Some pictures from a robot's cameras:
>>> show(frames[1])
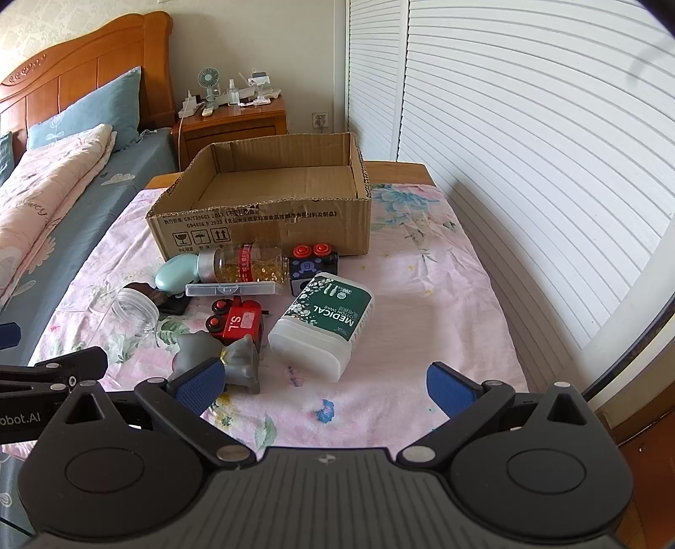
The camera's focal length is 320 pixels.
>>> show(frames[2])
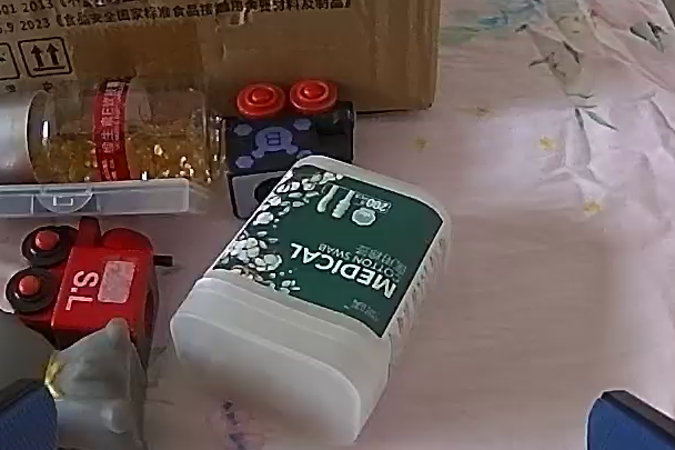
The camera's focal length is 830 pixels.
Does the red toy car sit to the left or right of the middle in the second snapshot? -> Left.
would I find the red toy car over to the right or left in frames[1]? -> Left.
